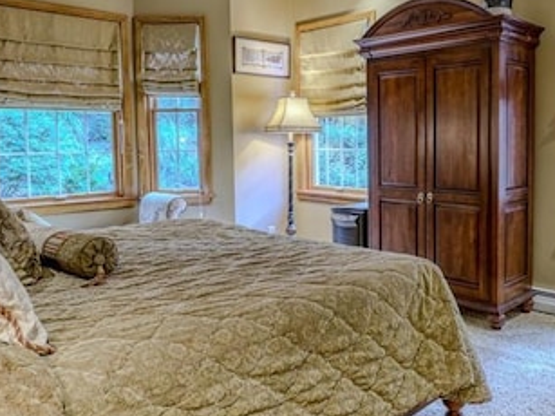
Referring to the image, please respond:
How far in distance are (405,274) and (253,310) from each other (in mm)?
707

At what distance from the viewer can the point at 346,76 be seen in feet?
16.0

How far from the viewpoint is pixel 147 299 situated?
1977 millimetres

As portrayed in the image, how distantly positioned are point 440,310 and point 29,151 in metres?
3.82

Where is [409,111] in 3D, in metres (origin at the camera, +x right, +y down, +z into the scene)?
(0.93, -0.68, 3.78)

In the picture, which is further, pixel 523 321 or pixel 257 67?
pixel 257 67

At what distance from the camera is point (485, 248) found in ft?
11.3

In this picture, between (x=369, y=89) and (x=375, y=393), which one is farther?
(x=369, y=89)

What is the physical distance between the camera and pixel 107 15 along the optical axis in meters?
5.03

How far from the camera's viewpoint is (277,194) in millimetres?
5510

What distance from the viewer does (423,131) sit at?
12.1 feet

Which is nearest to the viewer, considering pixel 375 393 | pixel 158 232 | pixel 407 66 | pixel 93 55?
pixel 375 393

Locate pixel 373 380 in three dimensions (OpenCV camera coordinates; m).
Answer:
(0.36, 0.62, 2.03)

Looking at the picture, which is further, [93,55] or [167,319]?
[93,55]

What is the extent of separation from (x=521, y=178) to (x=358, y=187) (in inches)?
68.8

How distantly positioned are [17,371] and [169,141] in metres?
4.06

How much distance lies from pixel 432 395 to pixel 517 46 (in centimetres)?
234

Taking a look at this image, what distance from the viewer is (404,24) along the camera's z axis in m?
3.72

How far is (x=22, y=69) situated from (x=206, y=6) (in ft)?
5.04

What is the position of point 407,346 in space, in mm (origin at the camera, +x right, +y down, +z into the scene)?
(512, 535, 2144)

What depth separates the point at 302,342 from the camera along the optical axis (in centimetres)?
184

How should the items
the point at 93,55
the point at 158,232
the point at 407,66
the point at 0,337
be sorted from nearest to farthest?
1. the point at 0,337
2. the point at 158,232
3. the point at 407,66
4. the point at 93,55

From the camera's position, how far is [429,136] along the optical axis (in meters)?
3.67
